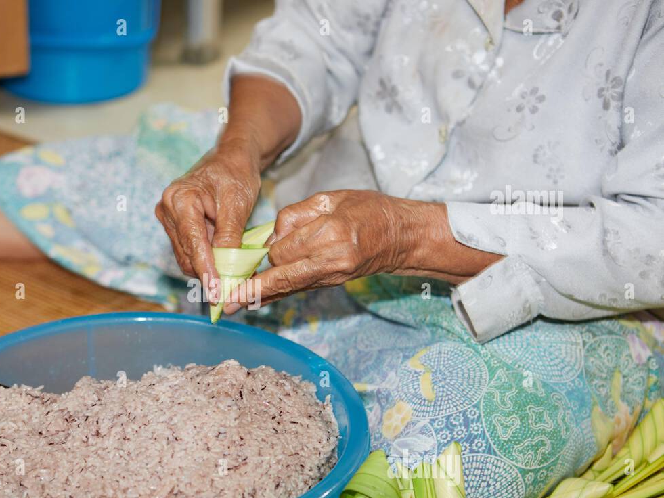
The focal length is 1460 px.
1. What distance separates the surface at (95, 176) from the camera, in feet? Return JSON.
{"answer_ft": 5.9}
2. What distance separates the blouse cuff @ (496, 281) from the camera, in feet? Return JSON.
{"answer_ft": 4.4}
3. What distance separates the surface at (110, 435) from the camera, in feet? Return JSON.
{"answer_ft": 4.1}
4. What distance separates the surface at (105, 403) from the camera, in feet? Return JSON.
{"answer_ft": 4.2}
5. What distance separates the surface at (524, 114) from the camera, in feet? Return JSON.
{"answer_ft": 4.6}
